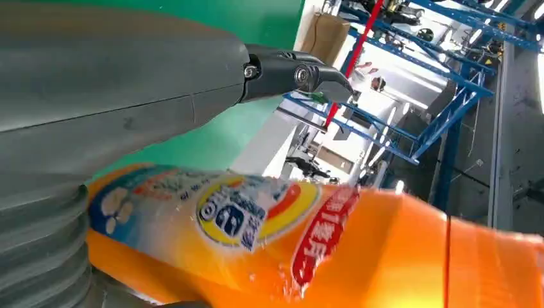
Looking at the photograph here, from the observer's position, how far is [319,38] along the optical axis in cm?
104.6

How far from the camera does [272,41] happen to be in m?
0.786

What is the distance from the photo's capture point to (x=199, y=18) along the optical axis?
0.459 metres
